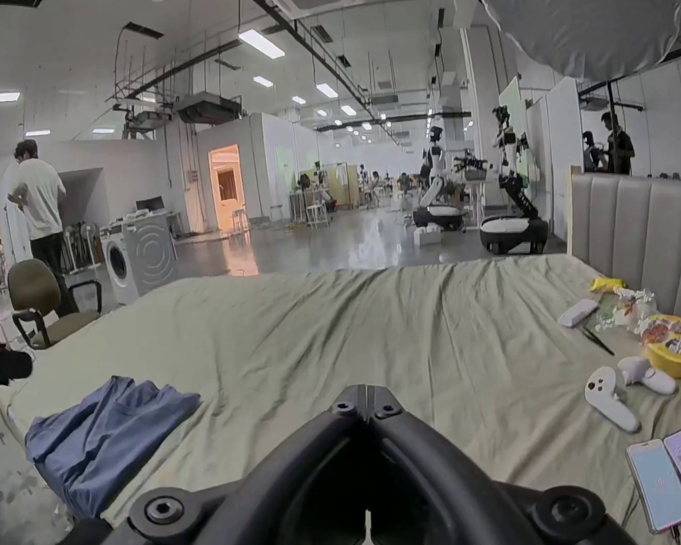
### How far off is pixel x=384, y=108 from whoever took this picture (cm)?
~710.9 centimeters.

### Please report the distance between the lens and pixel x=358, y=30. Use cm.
~586.7 centimeters.

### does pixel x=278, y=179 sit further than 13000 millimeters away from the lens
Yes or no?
No.

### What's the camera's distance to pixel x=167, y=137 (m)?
~6.639 meters.

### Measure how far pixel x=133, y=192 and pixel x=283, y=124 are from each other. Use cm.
~441.5 centimeters.

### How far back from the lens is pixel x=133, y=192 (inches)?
~241.9 inches.

